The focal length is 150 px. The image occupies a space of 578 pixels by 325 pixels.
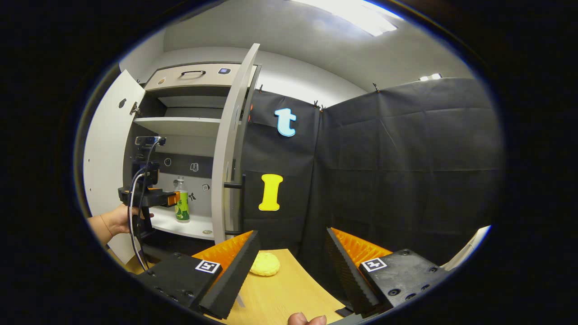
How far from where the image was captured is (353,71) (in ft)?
5.90

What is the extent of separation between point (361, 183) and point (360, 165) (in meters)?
0.13

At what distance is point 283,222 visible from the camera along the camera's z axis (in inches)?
43.50

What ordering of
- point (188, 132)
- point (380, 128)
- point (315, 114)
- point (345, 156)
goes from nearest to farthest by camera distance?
point (188, 132), point (380, 128), point (345, 156), point (315, 114)

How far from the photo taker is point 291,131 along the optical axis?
3.809 ft

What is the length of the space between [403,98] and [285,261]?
134.3 cm

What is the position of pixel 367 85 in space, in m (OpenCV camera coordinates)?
(1.500, -1.773, 2.083)

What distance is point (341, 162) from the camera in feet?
3.31

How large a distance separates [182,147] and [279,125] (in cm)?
75.4

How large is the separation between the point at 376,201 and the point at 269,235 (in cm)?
85.0

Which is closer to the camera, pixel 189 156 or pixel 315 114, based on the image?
pixel 189 156

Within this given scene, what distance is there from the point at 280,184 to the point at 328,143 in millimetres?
551

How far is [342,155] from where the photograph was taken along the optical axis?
3.317 feet

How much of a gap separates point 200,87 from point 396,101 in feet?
3.51

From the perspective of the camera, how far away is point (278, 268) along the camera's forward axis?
0.54 meters

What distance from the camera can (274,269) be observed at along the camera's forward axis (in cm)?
51.8

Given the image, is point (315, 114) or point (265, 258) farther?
point (315, 114)

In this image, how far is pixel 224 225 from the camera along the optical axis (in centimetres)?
19.8

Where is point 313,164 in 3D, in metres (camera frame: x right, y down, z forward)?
(0.212, -0.010, 1.260)

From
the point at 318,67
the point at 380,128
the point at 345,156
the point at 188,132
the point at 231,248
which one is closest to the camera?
the point at 231,248

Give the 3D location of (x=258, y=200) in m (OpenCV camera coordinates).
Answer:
(-0.230, 0.288, 1.026)

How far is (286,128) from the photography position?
1.14 meters

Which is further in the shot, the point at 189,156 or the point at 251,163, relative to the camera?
the point at 251,163
